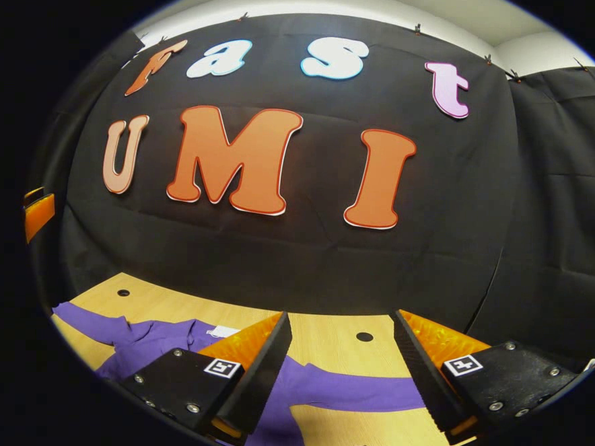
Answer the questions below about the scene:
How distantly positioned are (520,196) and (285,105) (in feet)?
3.110

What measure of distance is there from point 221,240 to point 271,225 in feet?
0.525

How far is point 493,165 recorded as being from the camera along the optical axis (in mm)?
509

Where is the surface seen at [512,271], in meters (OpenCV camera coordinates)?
(0.795, 0.219, 0.496)

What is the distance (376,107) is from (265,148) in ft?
1.058

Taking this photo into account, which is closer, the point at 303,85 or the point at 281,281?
the point at 303,85

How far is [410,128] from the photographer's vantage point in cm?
49.2

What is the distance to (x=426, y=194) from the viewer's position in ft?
1.766

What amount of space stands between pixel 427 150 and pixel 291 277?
585mm

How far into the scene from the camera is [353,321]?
0.659 meters

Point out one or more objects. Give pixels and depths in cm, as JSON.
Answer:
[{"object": "table", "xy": [324, 340], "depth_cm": 54.4}]

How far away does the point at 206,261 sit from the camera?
62.3cm

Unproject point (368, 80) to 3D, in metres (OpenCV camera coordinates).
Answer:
(0.177, -0.467, 0.471)

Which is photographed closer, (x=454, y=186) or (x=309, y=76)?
(x=309, y=76)

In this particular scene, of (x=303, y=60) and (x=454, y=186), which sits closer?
(x=303, y=60)

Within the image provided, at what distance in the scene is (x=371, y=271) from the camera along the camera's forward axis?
61.9cm

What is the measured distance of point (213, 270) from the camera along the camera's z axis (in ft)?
2.080

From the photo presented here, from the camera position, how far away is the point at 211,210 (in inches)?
22.26
